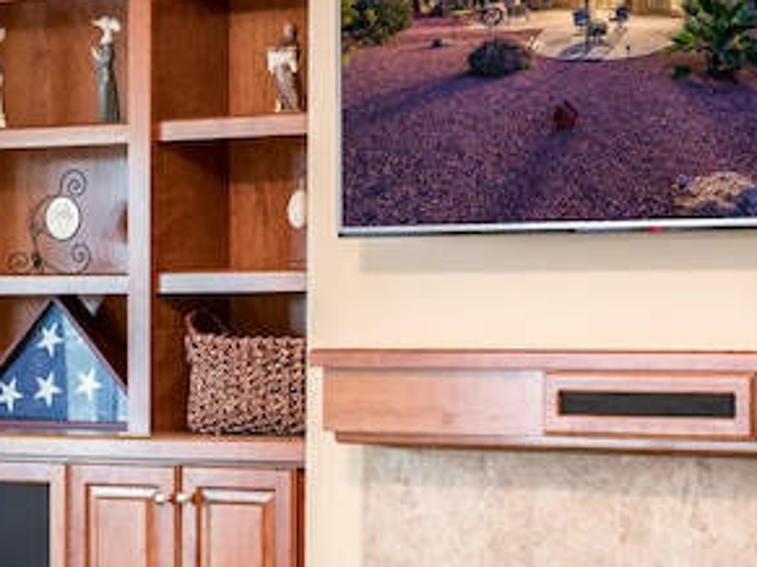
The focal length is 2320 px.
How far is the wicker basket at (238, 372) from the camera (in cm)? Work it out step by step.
Endpoints: (203, 308), (203, 434)
True size ≈ 28.7 cm
Size in pixels = 434 − 308 = 126 px
Depth = focal length × true size ÷ size in pixels = 2320 × 28.7 ÷ 126 = 528.4 cm
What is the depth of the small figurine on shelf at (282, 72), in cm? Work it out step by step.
Endpoints: (284, 23), (291, 112)
True size ≈ 20.9 cm
Size in pixels = √((291 − 284)² + (112 − 23)²) = 89 px
Depth = focal length × true size ÷ size in pixels = 2320 × 20.9 ÷ 89 = 544.8 cm
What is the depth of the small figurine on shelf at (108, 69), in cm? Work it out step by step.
Endpoints: (107, 15), (107, 124)
True size ≈ 26.8 cm
Size in pixels = 124 − 15 = 109 px
Depth = focal length × true size ÷ size in pixels = 2320 × 26.8 ÷ 109 = 570.4 cm
